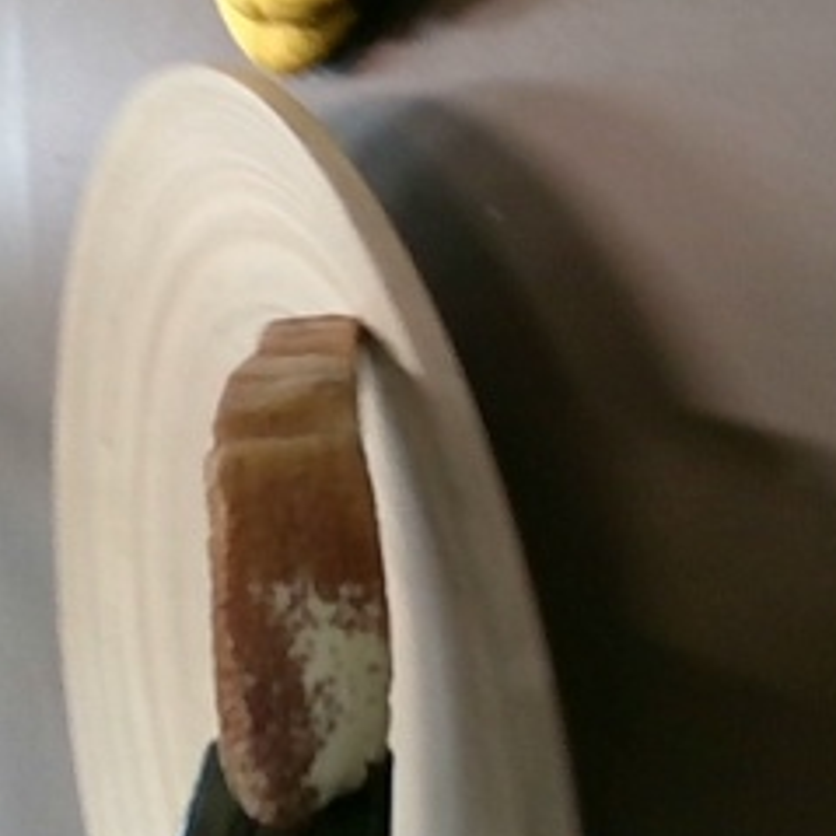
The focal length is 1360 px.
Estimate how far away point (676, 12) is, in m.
0.214
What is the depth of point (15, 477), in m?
0.701
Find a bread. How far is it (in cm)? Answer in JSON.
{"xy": [302, 655], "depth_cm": 13.8}
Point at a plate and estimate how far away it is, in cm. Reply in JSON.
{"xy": [232, 218], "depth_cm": 31.0}
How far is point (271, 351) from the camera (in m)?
0.189
